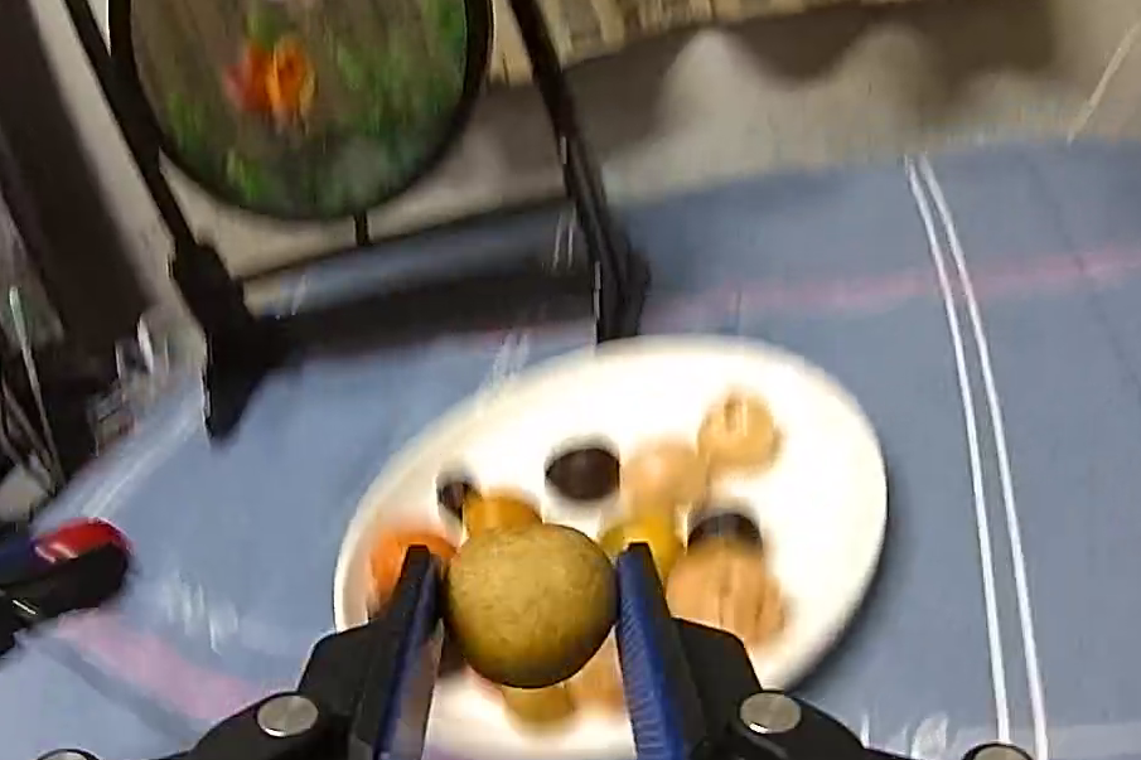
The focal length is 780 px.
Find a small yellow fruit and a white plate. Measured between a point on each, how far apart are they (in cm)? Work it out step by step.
Small yellow fruit: pixel (533, 605), depth ≈ 11.2 cm
White plate: pixel (834, 483), depth ≈ 32.2 cm
Gap in the image plane ≈ 13.3 cm
Depth gap = 32.2 − 11.2 = 21.0 cm
Distance = √(gap in the image plane² + depth gap²) = √(13.3² + 21.0²) = 24.9 cm
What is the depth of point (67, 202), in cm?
143.9
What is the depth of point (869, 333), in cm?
41.0
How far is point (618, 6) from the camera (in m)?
0.931
